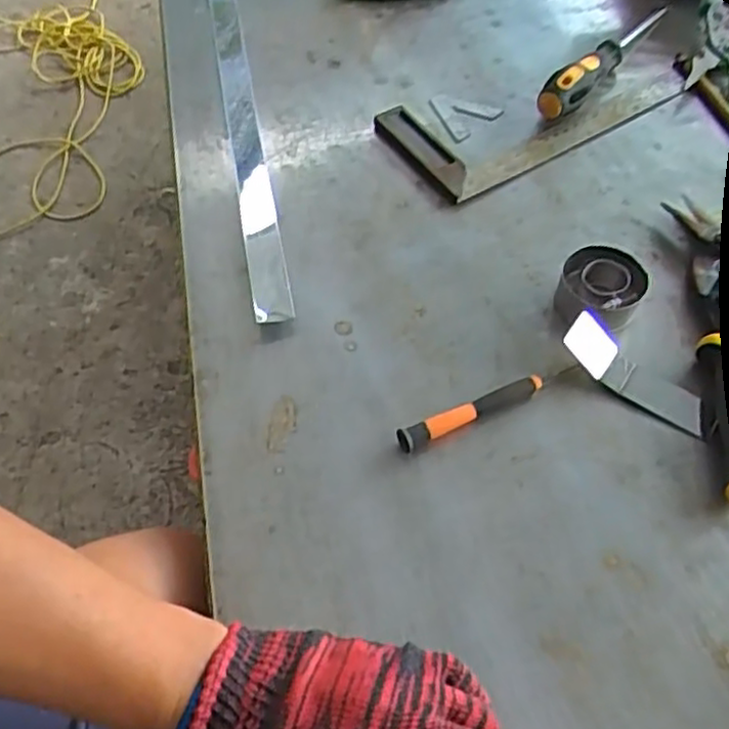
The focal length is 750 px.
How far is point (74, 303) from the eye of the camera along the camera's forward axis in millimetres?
1466

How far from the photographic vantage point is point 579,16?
0.714 meters

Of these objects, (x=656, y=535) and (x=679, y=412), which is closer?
(x=656, y=535)

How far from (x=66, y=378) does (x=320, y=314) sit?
1020 mm

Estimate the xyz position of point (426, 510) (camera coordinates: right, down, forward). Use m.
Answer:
(0.035, 0.083, 0.431)

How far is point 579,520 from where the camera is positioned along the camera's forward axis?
16.72 inches

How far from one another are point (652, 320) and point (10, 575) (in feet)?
1.348

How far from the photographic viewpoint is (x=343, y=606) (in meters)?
0.407

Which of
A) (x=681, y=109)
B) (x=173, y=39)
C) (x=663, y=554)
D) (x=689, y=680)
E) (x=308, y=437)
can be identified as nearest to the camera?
(x=689, y=680)

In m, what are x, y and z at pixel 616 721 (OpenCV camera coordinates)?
(0.123, 0.174, 0.367)

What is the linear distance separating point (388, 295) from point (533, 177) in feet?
0.552

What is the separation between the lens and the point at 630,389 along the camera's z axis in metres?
0.469

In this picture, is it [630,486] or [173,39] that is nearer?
[630,486]

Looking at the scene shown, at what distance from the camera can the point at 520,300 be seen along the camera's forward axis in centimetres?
51.6

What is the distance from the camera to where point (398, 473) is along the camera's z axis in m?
0.449

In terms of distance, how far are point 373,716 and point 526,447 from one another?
19.8cm

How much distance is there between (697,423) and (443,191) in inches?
9.71

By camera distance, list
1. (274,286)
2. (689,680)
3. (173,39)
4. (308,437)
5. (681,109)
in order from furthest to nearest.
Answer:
(173,39) > (681,109) > (274,286) > (308,437) > (689,680)

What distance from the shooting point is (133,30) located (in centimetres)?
222.0

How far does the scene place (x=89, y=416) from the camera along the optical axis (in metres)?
1.333

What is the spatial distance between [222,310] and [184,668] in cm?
26.0

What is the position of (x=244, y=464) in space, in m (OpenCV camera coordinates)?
(-0.072, 0.060, 0.451)

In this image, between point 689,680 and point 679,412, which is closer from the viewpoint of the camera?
point 689,680
